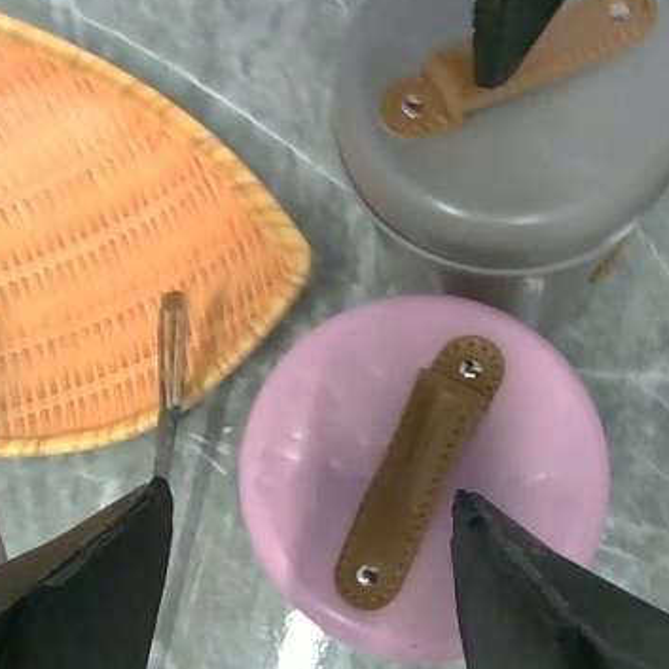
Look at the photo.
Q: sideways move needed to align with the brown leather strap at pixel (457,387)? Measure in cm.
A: 3.7 right
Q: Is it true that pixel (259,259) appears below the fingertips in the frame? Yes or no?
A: no
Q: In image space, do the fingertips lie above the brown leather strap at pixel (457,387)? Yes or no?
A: no
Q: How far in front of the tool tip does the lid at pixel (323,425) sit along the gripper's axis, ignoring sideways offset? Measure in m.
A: 0.051
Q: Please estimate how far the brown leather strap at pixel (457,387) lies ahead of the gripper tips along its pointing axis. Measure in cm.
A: 5.3
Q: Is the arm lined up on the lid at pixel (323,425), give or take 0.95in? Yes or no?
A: no
